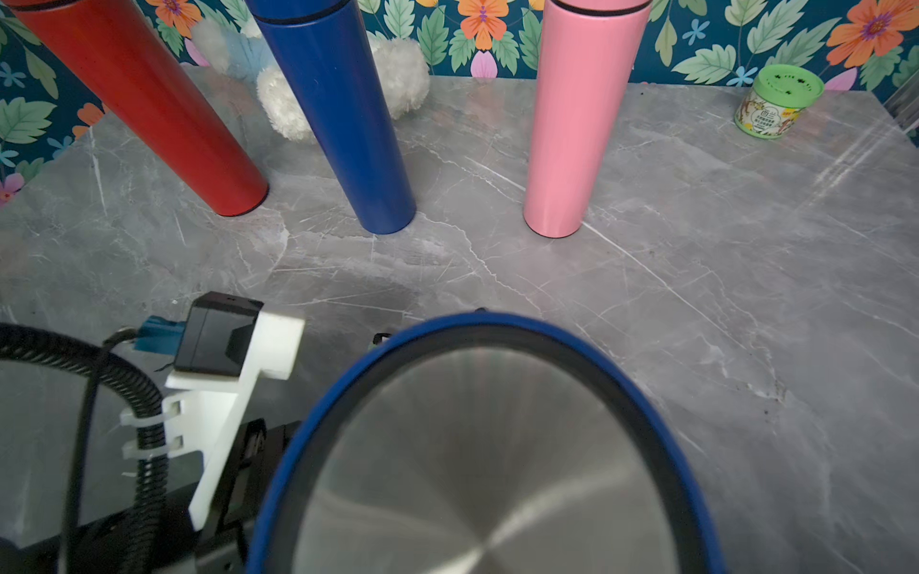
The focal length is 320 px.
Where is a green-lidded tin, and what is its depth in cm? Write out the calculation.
Pixel: (786, 88)
Endpoints: (755, 79), (796, 120)
Size in pixels = sqrt((796 - 755)**2 + (120 - 79)**2) = 58 px
Actual size ~ 6.4 cm
Distance = focal length * actual size / size in pixels = 320 * 6.4 / 58 = 35.3 cm
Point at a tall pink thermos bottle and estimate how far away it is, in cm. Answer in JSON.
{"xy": [591, 30], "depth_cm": 18.6}
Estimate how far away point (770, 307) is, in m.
0.288
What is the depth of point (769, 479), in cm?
22.6
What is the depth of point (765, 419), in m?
0.245
